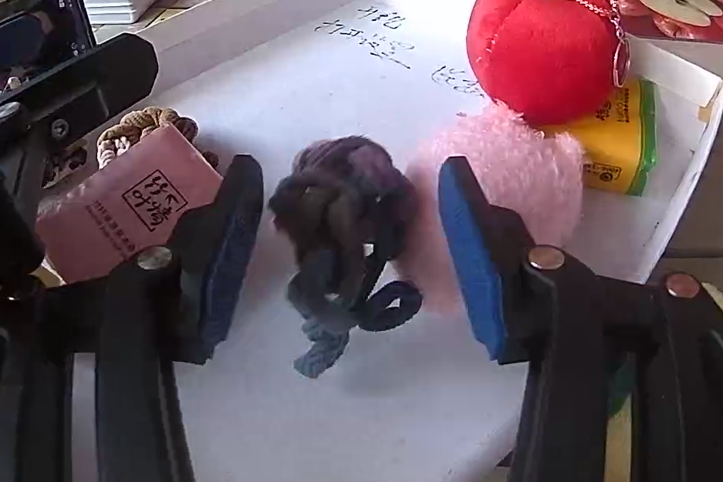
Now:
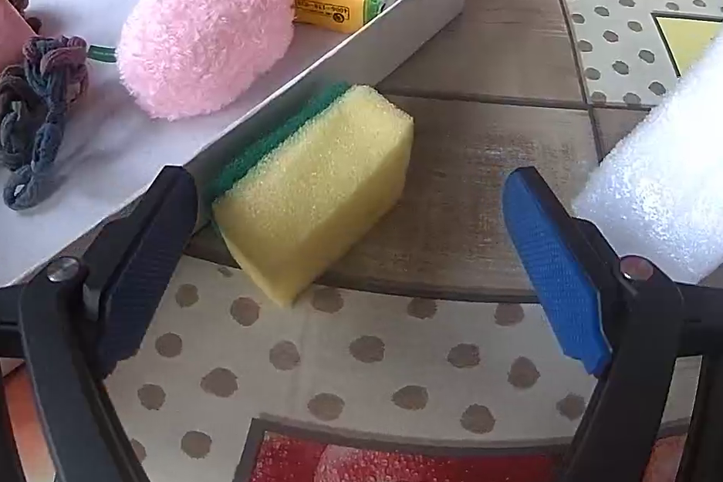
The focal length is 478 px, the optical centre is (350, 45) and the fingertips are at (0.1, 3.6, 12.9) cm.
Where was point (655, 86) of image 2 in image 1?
out of view
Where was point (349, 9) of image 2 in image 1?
[622, 169]
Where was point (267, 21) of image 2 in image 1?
[573, 204]
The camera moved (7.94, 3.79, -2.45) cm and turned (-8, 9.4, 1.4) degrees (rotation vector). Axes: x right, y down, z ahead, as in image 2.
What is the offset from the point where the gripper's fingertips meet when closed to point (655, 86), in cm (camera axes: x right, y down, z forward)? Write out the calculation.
Match in image 1: out of view, so can't triangulate
Depth ≈ 18.8 cm
Right of the camera ≈ 14.2 cm
Down from the camera ≈ 1.9 cm
From the fingertips = (right, down, depth) - fingertips = (14.2, 1.9, 18.8) - (0.1, 3.6, 12.9) = (14.1, -1.7, 5.9) cm
Between the fingers? no
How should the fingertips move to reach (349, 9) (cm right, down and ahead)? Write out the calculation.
Match in image 1: (622, 169)
Lens distortion: too large to triangulate
Depth ≈ 20.5 cm
Right of the camera = (x - centre x) × depth / focal length = (349 - 350) × 20.5 / 478 = 0.0 cm
Down from the camera = (y - centre y) × depth / focal length = (9 - 45) × 20.5 / 478 = -1.5 cm
From the fingertips = (right, down, depth) - fingertips = (0.0, -1.5, 20.5) - (0.1, 3.6, 12.9) = (-0.1, -5.1, 7.6) cm
Between the fingers? no
